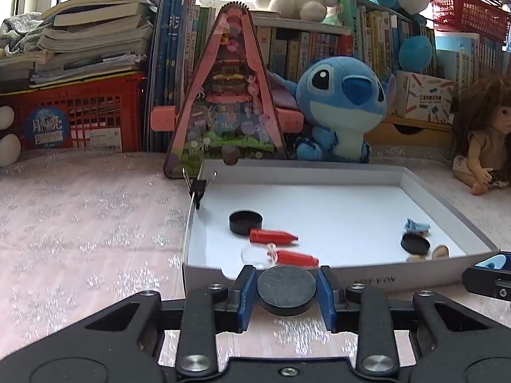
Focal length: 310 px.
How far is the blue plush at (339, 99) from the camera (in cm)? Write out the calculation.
True size ≈ 16.4 cm
Endpoints: (327, 58), (358, 162)
Size in pixels = √((358 − 327)² + (162 − 58)²) = 109 px
Distance = focal length × true size / size in pixels = 310 × 16.4 / 109 = 46.6 cm
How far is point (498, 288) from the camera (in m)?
0.150
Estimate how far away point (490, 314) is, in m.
0.228
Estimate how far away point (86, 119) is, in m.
0.434
